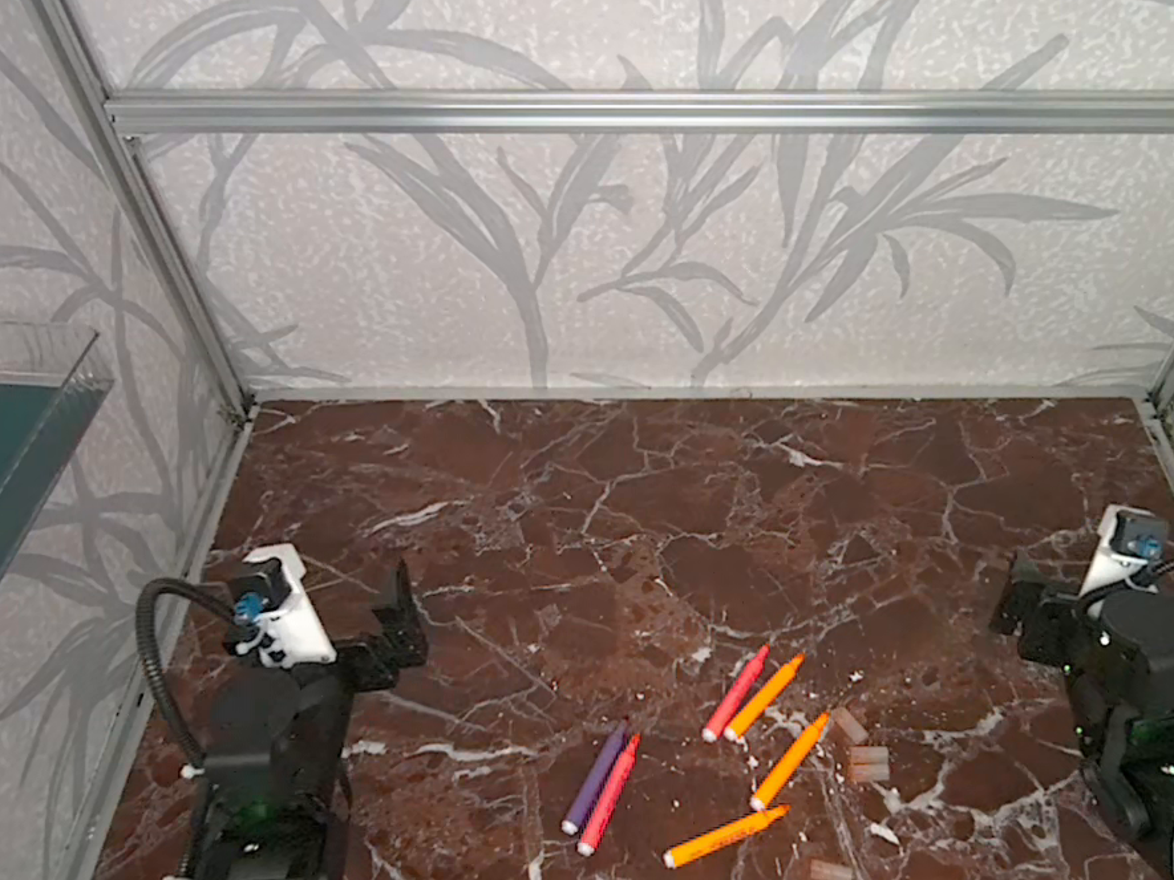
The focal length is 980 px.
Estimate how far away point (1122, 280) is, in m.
1.164
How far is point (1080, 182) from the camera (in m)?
1.064
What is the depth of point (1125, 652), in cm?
63.8
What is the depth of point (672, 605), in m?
1.043
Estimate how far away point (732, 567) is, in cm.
107.3
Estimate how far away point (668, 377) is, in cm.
126.7
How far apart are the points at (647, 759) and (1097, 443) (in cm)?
68.1
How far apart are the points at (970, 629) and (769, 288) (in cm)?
45.6
